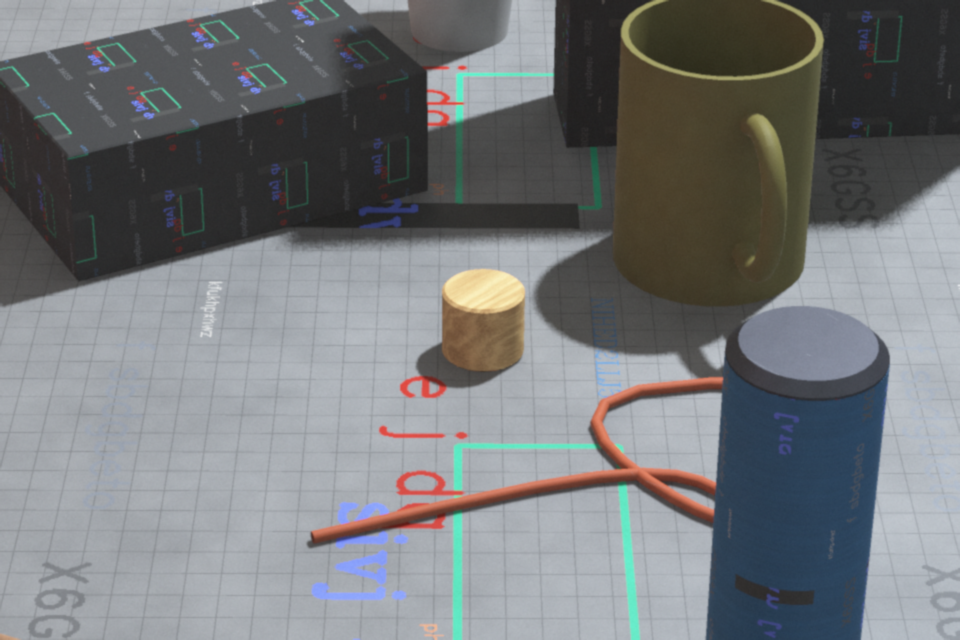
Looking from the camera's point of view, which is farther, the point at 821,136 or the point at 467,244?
the point at 821,136

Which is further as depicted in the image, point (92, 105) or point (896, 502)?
point (92, 105)

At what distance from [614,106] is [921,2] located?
0.15 m

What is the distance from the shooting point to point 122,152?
112.4cm

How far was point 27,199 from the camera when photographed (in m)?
1.18

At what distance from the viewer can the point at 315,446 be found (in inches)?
40.99

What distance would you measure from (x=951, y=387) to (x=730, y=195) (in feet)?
0.39

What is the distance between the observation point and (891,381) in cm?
108.3

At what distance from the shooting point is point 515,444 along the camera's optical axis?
1043 millimetres

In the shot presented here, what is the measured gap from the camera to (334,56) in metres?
1.19

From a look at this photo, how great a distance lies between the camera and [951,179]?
48.35 inches

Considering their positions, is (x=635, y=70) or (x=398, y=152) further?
(x=398, y=152)

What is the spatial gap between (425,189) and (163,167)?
13.4 cm

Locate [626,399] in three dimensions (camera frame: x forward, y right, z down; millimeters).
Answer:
(1066, 59, 32)

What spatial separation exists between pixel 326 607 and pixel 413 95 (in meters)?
0.31

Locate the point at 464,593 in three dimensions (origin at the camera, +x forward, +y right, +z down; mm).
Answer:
(963, -6, 99)

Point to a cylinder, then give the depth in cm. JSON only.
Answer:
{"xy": [483, 320], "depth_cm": 107.3}

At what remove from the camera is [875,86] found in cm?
124.7
